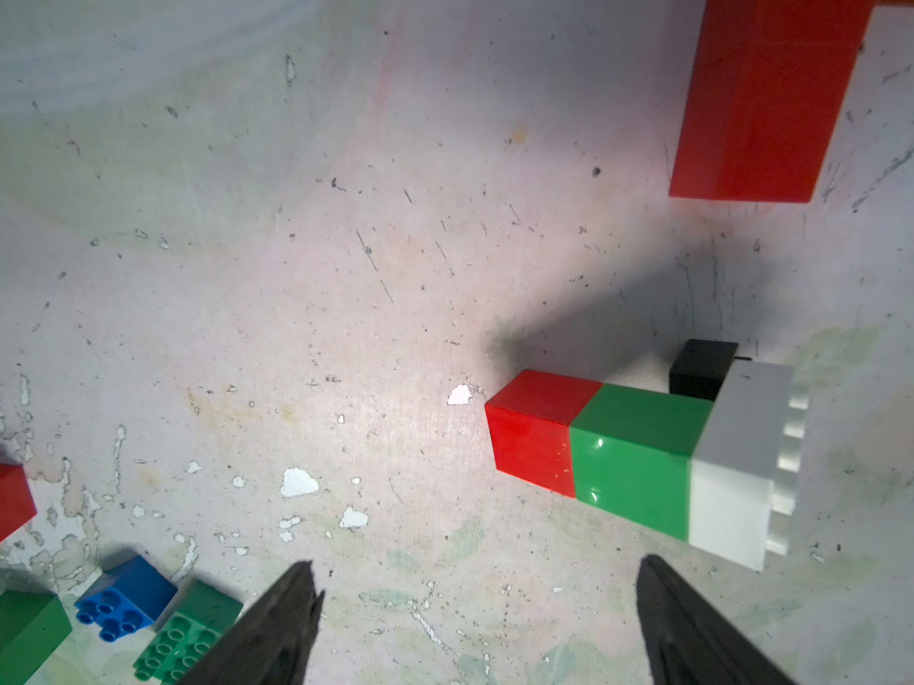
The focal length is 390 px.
[request] Would the blue brick located at (128, 595) take up more of the picture if it were relocated to the red square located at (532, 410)'s position?
[reply] Yes
[request] To shift a digital zoom from framing the long green brick located at (205, 617) to framing the red square, which horizontal direction must the view pan in the image, left or right?
[reply] Right
[request] If the only one of the long green brick located at (205, 617) and the red square left unmoved is the one nearest the lens, is the long green brick located at (205, 617) left unmoved?
[reply] No
[request] Would the long green brick located at (205, 617) survive a crop that discards everything to the right of the gripper?
[reply] Yes
[request] If y increases upward from the bottom of the image, is the y of the blue brick located at (128, 595) minus the y of the red square negative or positive?
[reply] Negative
[request] If a robot that mixes up left and right were told to grab the one on the left in this view, which of the blue brick located at (128, 595) or the red square would it grab?
[reply] The red square
